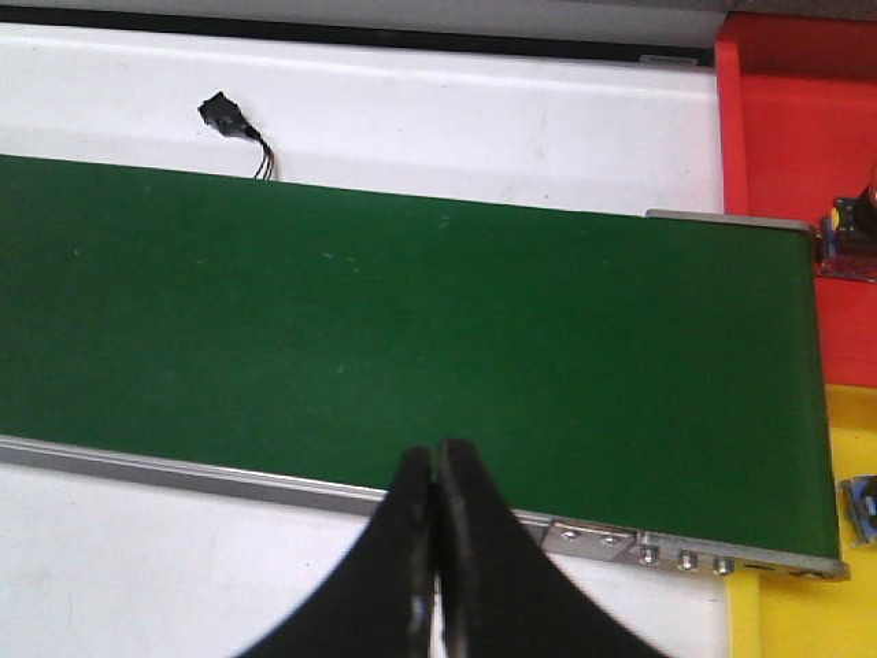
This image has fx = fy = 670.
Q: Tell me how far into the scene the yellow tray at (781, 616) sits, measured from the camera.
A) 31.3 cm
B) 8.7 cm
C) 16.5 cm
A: A
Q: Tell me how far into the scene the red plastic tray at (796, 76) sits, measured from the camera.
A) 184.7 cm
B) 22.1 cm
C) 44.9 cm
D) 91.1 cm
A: C
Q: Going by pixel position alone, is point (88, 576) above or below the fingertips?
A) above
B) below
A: B
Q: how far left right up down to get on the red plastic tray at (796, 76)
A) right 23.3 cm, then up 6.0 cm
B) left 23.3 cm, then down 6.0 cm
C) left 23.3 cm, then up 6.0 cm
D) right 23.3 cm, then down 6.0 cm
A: A
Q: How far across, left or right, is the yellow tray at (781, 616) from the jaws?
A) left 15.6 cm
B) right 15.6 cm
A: B
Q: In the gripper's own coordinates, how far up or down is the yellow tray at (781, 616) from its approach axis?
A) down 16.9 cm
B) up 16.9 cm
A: A
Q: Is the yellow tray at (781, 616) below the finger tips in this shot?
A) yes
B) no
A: A
